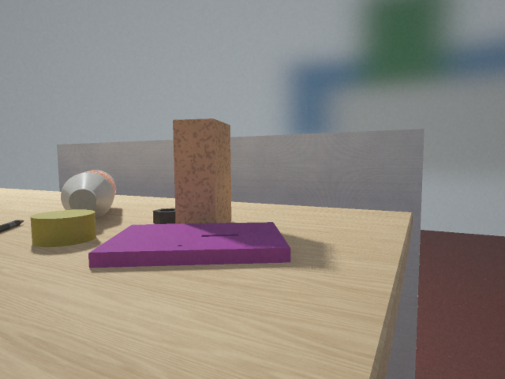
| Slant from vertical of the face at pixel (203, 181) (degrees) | 0 |
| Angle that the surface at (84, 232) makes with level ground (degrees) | 90 |
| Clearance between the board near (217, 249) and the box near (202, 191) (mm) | 5 |
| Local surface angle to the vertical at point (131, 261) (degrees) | 0 |
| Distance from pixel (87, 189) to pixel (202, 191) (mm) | 153 |
